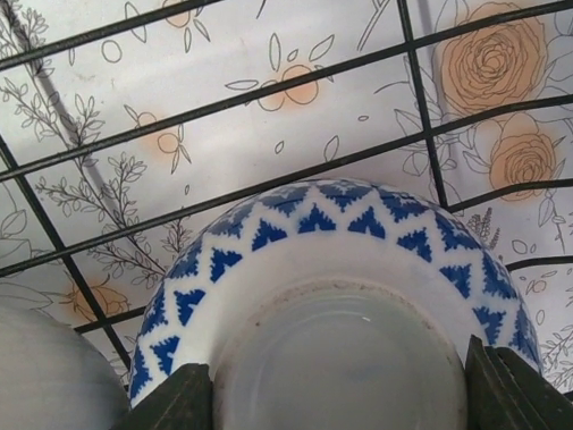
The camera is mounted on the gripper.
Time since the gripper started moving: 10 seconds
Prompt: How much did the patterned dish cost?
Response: I can't tell its price from the photo.

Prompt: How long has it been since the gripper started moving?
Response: 10 seconds

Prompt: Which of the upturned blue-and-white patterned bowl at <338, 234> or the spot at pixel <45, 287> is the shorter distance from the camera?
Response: the upturned blue-and-white patterned bowl at <338, 234>

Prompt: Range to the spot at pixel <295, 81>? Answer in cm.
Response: 15.6 cm

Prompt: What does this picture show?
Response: A gripper is close to an upturned white dish with a blue pattern, resting on a black wire rack above a surface printed with flowers and leaves.

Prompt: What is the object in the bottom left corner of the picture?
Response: A smooth, rounded, whitish object, partly in view

